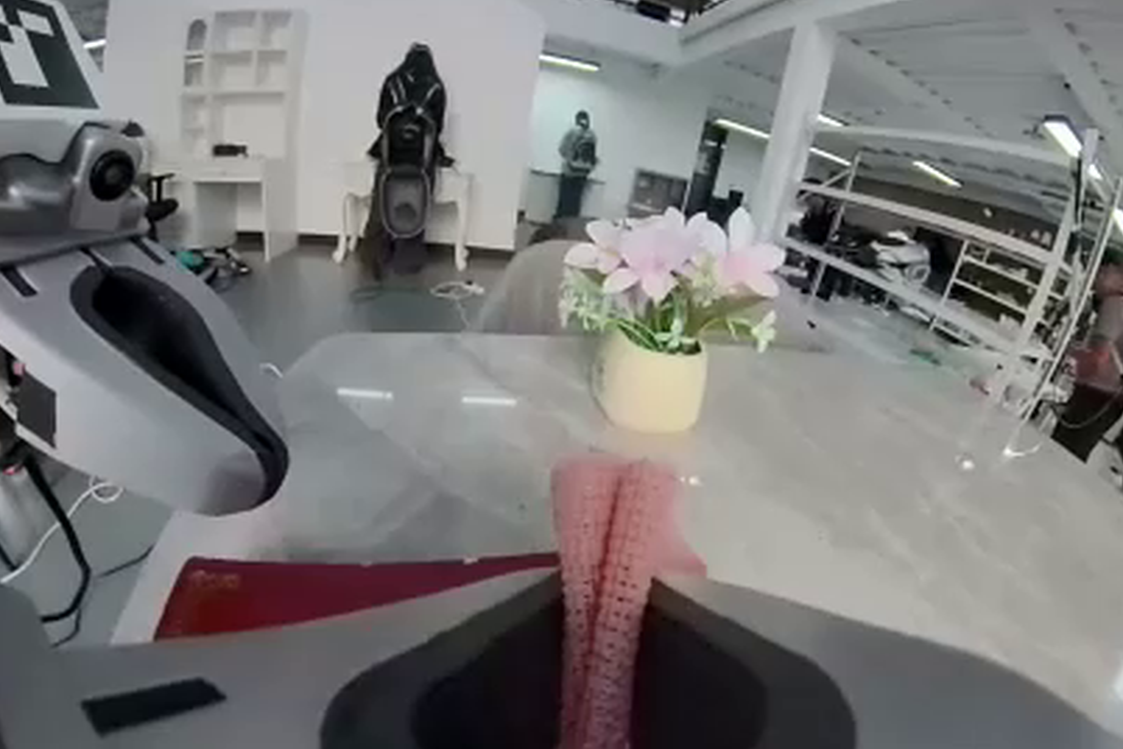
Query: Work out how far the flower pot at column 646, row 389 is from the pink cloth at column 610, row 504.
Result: approx. 27.8 cm
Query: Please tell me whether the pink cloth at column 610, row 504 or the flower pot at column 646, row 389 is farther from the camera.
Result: the flower pot
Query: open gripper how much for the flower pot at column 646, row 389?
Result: approx. 7.0 cm
